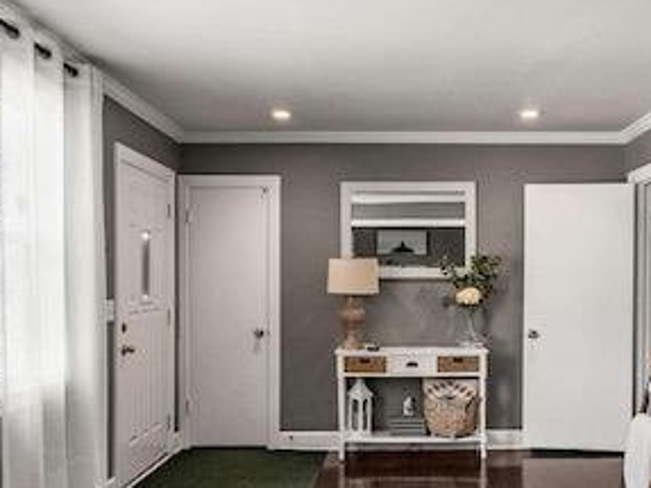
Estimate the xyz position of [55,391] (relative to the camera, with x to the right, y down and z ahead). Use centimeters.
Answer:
(-116, 65, 324)

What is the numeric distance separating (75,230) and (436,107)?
2.27 meters

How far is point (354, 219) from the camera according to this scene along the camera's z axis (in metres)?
5.34

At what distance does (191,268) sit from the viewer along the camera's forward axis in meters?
5.37

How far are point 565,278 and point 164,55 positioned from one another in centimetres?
302

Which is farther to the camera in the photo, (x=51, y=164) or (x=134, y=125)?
(x=134, y=125)

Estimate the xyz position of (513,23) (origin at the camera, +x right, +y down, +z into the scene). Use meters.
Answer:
(0.81, -0.93, 3.05)

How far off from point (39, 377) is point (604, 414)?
144 inches

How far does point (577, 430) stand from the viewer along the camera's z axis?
486 cm

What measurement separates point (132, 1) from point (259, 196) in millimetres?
2517

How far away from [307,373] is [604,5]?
337 centimetres

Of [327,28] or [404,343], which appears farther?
[404,343]

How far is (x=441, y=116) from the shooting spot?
4.77m

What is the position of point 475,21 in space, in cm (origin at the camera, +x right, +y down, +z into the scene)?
(64, -93, 304)

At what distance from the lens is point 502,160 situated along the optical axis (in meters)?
5.28

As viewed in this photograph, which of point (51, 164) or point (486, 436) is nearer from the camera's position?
point (51, 164)

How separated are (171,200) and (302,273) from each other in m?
1.06

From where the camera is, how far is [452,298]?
5.23 metres

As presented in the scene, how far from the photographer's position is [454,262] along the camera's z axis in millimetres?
5256

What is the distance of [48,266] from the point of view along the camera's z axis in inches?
127

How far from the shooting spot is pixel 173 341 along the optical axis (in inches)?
206
